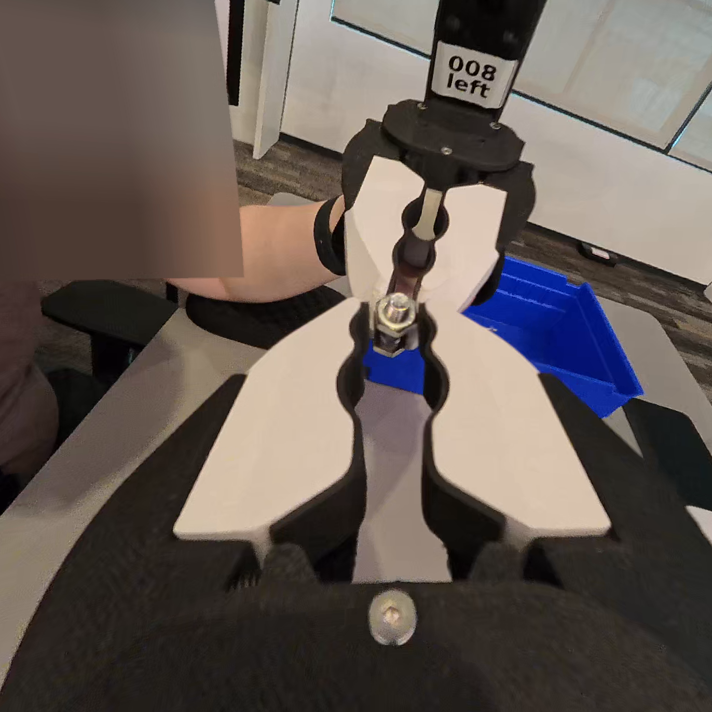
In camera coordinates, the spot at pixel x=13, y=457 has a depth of 15in.
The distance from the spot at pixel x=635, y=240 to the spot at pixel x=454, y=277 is 135in.
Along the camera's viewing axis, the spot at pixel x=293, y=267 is 15in out.
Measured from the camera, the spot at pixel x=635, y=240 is 110in away.
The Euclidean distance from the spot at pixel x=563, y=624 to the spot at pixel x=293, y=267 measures 14in.
